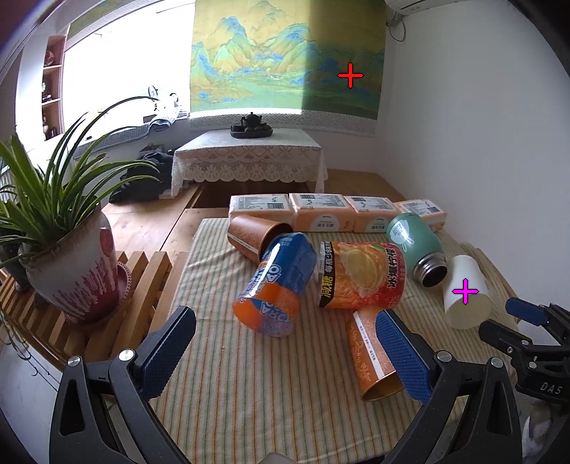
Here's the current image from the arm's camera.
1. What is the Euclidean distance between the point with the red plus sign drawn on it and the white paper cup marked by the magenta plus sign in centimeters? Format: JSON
{"result_cm": 173.3}
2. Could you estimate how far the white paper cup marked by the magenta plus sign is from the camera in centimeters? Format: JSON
{"result_cm": 21.0}
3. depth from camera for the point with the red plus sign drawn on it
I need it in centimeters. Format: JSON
{"result_cm": 126.8}
